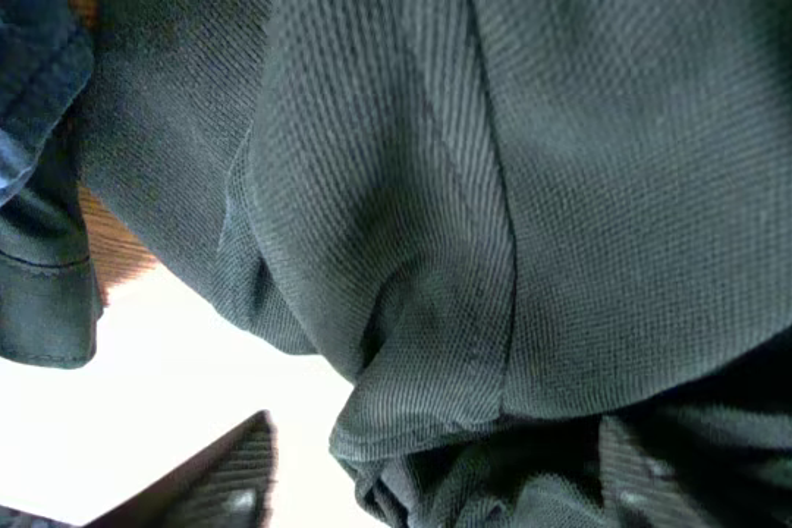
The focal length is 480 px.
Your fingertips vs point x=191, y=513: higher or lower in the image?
Higher.
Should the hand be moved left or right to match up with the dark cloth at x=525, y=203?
Right.
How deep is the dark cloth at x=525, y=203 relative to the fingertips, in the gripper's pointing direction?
About 0.006 m.
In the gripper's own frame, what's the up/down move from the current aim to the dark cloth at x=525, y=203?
0.046 m up.
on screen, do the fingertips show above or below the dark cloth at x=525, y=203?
Below.
